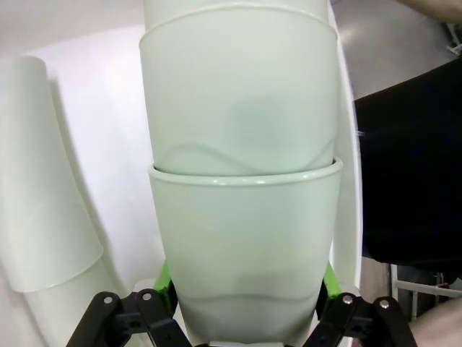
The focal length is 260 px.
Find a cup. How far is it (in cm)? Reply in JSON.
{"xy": [246, 240], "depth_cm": 7.7}
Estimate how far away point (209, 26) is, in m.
0.060
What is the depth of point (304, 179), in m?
0.075
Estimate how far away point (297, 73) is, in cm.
6.7
